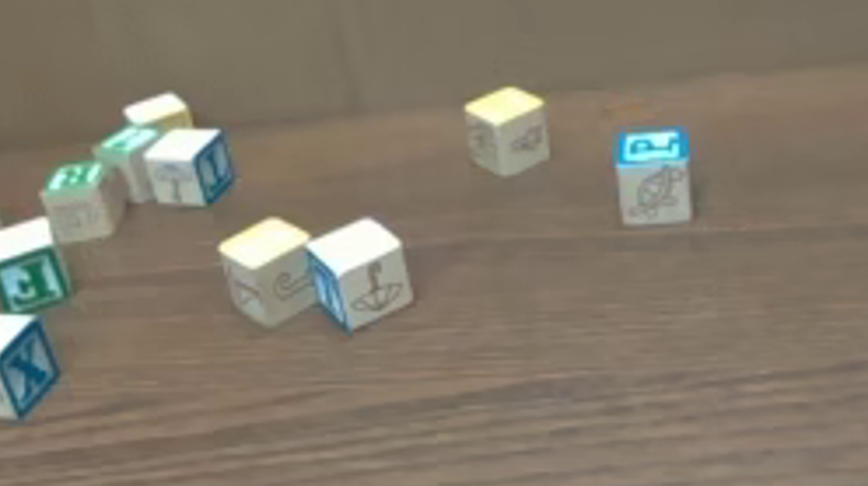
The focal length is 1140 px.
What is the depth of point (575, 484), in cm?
35.7
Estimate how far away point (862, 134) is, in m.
0.529
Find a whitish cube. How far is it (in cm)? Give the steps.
Location: (362, 288)
Edges: (340, 231), (382, 316)
Span in the image = sqrt((382 - 340)^2 + (316 - 231)^2) = 95 px
Real span ≈ 3.8 cm
Depth = focal length * real span / span in the image = 1140 * 3.8 / 95 = 45.6 cm
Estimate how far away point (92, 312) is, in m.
0.508
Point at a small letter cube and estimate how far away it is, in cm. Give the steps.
Location: (264, 253)
Edges: (250, 229), (292, 313)
Span in the image = sqrt((292 - 250)^2 + (313 - 229)^2) = 94 px
Real span ≈ 3.9 cm
Depth = focal length * real span / span in the image = 1140 * 3.9 / 94 = 47.3 cm
